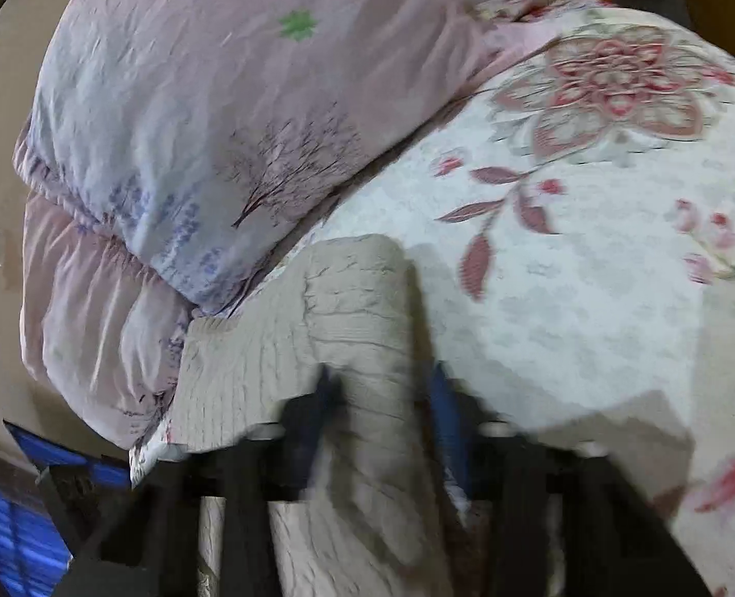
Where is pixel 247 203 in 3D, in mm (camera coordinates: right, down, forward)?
(-103, -81, 251)

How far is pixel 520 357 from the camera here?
0.126 metres

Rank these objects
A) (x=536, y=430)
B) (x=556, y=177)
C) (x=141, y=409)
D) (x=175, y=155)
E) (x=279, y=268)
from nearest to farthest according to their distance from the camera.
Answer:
(x=536, y=430), (x=556, y=177), (x=175, y=155), (x=279, y=268), (x=141, y=409)

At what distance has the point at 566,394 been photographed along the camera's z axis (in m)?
0.106

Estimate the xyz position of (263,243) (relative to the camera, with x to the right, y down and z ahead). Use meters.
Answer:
(-0.099, -0.052, 0.290)

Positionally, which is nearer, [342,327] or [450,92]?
[342,327]

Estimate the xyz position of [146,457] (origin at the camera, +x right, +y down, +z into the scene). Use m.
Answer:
(-0.454, 0.326, 0.473)

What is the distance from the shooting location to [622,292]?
4.00 inches

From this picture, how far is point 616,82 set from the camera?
0.402ft

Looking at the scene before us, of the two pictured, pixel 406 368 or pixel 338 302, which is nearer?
pixel 406 368

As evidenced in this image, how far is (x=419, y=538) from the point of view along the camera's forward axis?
8.8 cm

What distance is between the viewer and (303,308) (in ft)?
0.549

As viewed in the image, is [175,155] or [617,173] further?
[175,155]

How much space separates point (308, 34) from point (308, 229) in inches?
6.90

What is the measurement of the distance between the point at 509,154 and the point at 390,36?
11.8 cm

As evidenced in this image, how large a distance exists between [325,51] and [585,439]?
25.6 centimetres

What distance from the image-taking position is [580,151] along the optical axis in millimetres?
134

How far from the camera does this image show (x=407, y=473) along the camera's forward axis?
4.03 inches

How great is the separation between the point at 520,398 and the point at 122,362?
1.525 feet

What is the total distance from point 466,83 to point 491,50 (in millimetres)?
48

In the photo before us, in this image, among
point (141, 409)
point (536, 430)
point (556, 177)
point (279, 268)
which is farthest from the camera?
point (141, 409)

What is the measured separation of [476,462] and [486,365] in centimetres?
7.1

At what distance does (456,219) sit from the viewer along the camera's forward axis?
0.179 m
